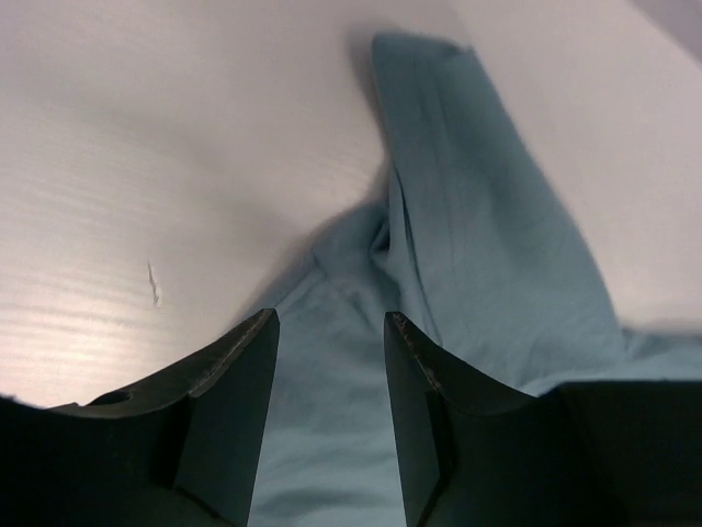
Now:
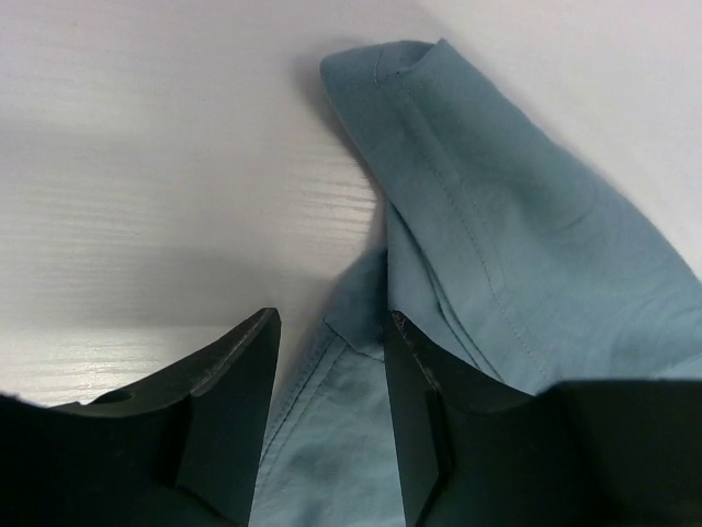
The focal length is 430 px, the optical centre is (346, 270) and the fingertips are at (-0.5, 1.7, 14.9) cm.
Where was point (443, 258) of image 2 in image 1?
[422, 224]
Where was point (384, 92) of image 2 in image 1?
[415, 74]
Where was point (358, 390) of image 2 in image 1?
[323, 316]
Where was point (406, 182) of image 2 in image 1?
[411, 151]
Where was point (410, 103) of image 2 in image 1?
[433, 88]
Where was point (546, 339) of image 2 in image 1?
[483, 319]
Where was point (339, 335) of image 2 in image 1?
[320, 265]
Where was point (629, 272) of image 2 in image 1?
[560, 284]
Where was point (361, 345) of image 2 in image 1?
[336, 278]
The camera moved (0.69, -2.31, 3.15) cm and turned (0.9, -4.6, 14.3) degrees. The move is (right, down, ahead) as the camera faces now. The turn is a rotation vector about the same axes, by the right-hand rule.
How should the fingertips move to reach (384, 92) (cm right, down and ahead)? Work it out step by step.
In image 1: (415, 74)
Lens distortion: small, but the point shifts too little to triangulate reliably
Depth by eye ≈ 13.1 cm
Right of the camera = (x - centre x) * depth / focal length = (384 - 346) * 13.1 / 430 = 1.2 cm
Down from the camera = (y - centre y) * depth / focal length = (92 - 270) * 13.1 / 430 = -5.4 cm
Offset = (right, down, depth) - fingertips = (1.2, -5.4, 13.1) - (-0.5, 1.7, 14.9) = (1.7, -7.1, -1.8) cm
Would the fingertips close on that exact spot? no
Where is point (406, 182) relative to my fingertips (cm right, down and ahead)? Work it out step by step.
In image 1: (411, 151)
Lens distortion: small
Without the rotation = (411, 151) rotated by (-0.9, 4.6, -14.3) degrees = (415, 140)
Shift in y = 140 - 182 = -42 px
Pixels from centre = 140 - 270 = -130 px
Depth = (focal length * move down - pixels from centre * move ahead) / shift = (430 * (-2.31) - (-130) * 3.15) / (-42) = (-993.3 - (-409.5)) / (-42) = -583.8 / (-42) = 13.9 cm
Right of the camera = (x - centre x) * depth / focal length = (406 - 346) * 13.9 / 430 = 1.9 cm
Down from the camera = (y - centre y) * depth / focal length = (182 - 270) * 13.9 / 430 = -2.8 cm
Offset = (right, down, depth) - fingertips = (1.9, -2.8, 13.9) - (-0.5, 1.7, 14.9) = (2.4, -4.5, -1.0) cm
Would the fingertips close on that exact spot? no
